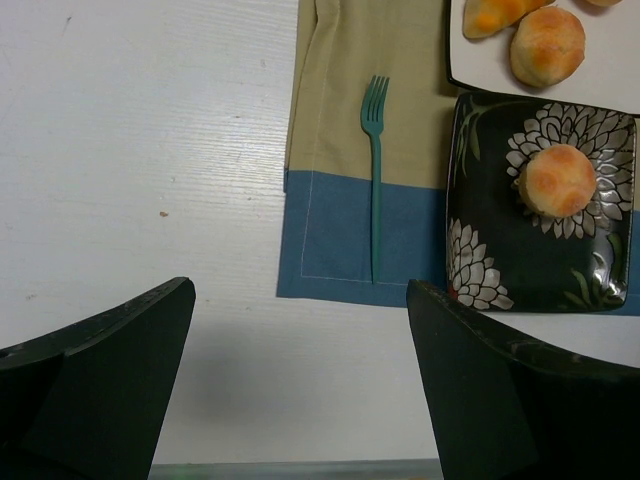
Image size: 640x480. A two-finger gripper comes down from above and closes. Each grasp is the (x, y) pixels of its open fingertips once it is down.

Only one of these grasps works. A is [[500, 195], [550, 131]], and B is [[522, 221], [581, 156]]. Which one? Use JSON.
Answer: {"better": "B", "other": "slips"}

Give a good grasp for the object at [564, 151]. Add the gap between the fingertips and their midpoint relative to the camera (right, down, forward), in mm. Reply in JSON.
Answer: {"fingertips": [[540, 137], [556, 228]], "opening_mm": 85, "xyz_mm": [218, -56, 359]}

